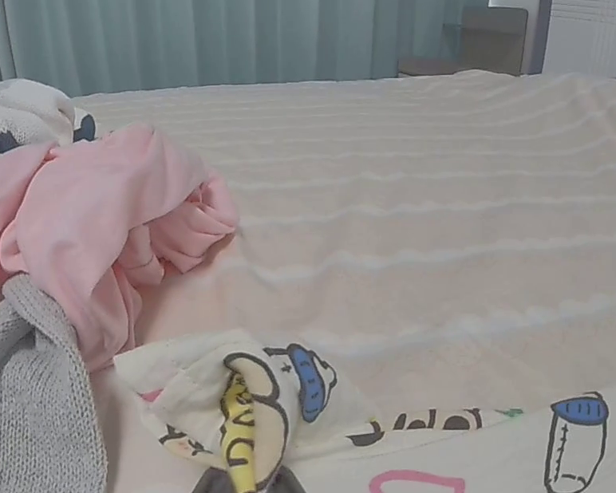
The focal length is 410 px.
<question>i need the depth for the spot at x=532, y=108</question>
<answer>About 0.731 m.</answer>
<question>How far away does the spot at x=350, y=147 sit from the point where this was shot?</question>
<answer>About 0.529 m.</answer>
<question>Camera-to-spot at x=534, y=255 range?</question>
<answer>About 0.305 m.</answer>
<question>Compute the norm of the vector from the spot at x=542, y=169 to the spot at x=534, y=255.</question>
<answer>About 0.247 m.</answer>
